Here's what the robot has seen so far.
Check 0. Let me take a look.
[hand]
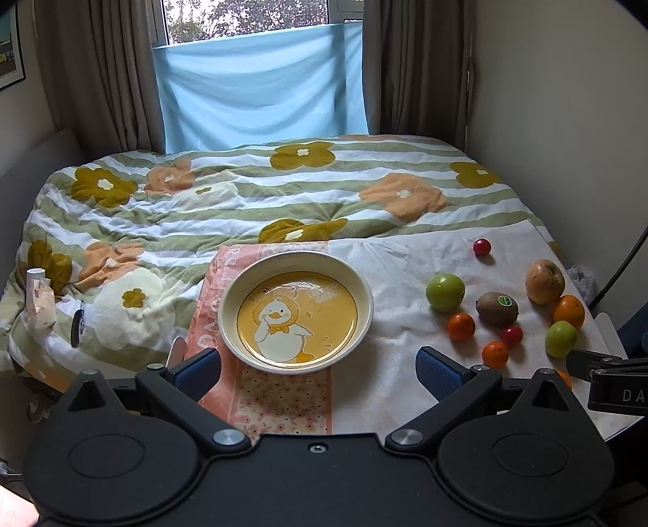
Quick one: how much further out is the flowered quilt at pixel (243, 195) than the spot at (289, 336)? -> 24.2 inches
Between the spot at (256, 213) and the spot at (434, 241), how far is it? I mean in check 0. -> 23.5 inches
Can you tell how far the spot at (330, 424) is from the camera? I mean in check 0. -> 11.9 inches
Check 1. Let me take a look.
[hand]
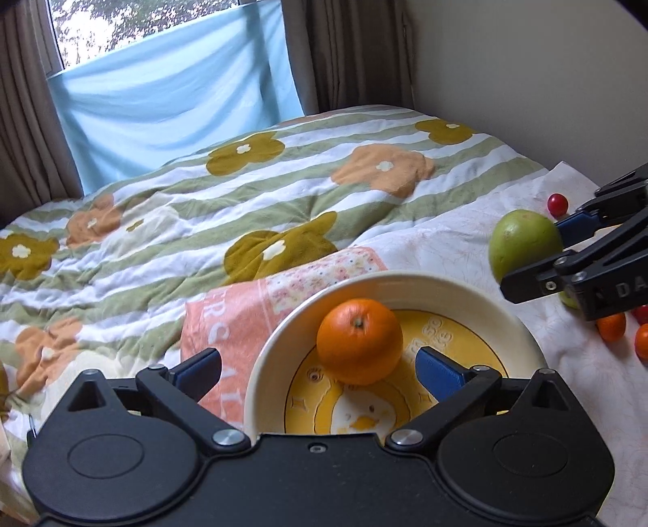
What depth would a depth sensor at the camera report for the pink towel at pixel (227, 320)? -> 9.7 inches
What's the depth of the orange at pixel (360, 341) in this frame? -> 7.0 inches
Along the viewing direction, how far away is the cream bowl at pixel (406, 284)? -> 8.8 inches
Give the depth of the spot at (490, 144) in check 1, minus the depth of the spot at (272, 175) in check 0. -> -12.5 inches
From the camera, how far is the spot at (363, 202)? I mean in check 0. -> 36.2 inches
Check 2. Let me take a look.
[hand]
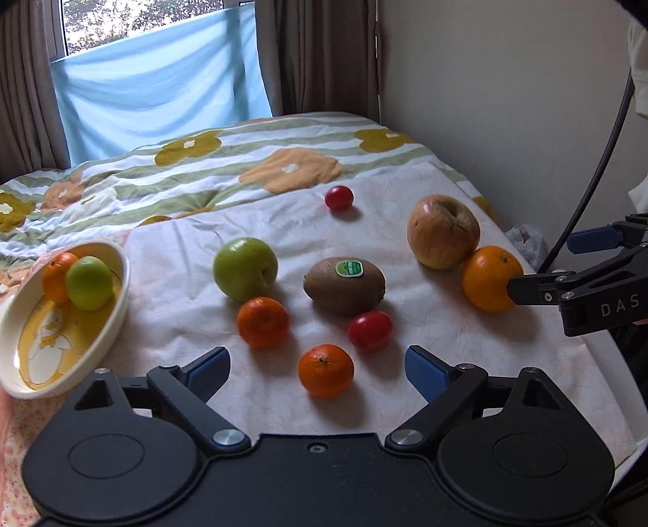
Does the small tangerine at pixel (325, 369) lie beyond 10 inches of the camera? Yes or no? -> No
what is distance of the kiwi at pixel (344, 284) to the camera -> 8.9 inches
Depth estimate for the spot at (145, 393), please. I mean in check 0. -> 3.1 inches
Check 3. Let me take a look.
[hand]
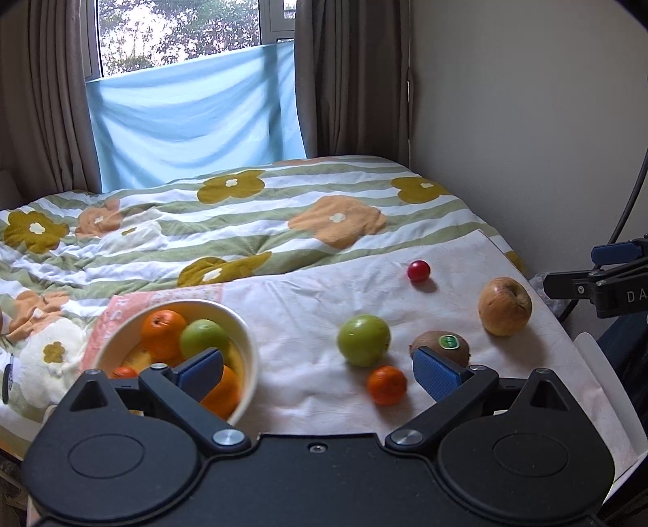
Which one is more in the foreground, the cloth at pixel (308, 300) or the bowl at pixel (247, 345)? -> The bowl
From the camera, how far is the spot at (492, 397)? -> 3.1 inches
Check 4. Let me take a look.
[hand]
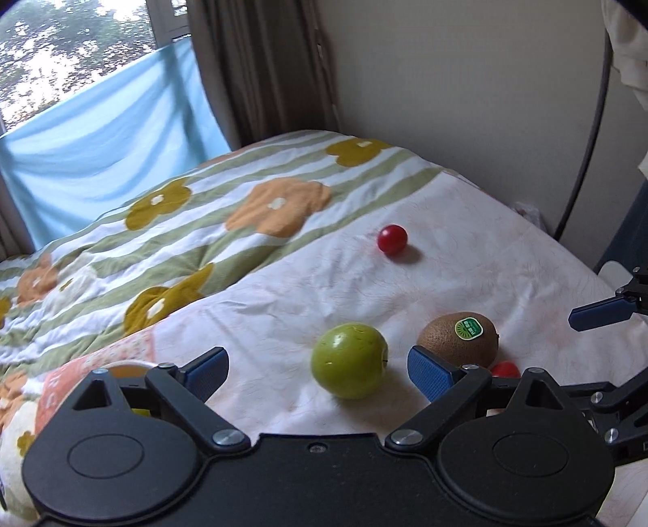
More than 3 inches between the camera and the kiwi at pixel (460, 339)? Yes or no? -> Yes
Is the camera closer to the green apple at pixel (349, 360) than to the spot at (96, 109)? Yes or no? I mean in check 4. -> Yes
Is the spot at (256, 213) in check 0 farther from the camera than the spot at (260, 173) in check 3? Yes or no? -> No
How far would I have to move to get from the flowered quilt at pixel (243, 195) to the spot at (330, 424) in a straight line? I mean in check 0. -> 34.3 inches
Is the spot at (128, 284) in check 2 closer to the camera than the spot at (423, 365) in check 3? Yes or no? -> No
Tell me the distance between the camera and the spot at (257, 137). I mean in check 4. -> 51.5 inches
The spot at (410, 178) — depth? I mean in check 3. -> 43.9 inches
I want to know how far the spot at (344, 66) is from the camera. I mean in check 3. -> 45.1 inches
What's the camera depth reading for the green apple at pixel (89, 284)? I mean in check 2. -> 8.8 inches
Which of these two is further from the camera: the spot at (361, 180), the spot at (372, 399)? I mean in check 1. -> The spot at (361, 180)
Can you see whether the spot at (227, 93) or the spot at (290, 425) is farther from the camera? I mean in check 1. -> The spot at (227, 93)
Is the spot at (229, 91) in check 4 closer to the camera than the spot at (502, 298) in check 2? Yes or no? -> No
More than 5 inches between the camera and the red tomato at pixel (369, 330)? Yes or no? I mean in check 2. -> Yes
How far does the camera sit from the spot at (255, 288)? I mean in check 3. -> 15.8 inches
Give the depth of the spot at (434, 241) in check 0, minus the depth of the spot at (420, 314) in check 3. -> 5.9 inches
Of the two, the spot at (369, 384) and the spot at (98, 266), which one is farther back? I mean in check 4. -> The spot at (98, 266)
